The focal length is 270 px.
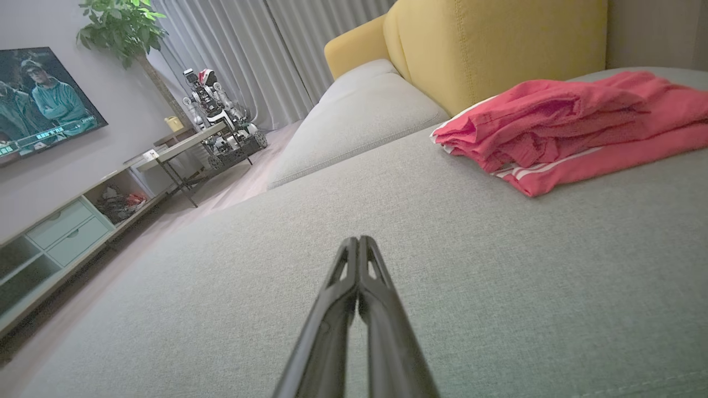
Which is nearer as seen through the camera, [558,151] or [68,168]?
[558,151]

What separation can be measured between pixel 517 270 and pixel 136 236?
2863 millimetres

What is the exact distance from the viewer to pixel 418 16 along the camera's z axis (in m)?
0.79

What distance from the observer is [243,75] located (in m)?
3.72

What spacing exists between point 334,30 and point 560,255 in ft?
13.19

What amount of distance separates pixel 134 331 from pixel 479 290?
16.54 inches

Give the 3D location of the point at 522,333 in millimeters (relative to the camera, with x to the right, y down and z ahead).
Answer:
(114, 76, 183)

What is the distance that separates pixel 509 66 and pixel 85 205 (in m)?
2.71

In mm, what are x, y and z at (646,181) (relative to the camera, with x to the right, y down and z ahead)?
(246, -34, 219)

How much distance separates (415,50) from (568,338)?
111.6cm

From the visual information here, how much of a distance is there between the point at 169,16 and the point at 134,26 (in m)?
0.82

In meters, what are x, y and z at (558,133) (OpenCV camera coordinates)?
(0.186, -0.081, 0.245)

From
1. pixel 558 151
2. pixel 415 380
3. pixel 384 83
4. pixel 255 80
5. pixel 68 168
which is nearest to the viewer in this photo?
pixel 415 380

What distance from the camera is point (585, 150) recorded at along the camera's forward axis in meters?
0.26

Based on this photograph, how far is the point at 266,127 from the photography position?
13.491 ft

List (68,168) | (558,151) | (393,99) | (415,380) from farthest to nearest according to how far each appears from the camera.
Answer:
(68,168) → (393,99) → (558,151) → (415,380)

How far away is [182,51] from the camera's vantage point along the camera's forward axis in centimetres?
359.5

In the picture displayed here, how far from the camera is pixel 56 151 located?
210.5 cm

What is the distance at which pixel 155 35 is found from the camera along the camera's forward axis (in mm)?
2900

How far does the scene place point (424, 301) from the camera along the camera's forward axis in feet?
0.73

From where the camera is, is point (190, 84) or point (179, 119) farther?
point (179, 119)

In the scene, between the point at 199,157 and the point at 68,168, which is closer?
the point at 68,168

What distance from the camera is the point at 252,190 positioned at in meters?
2.01
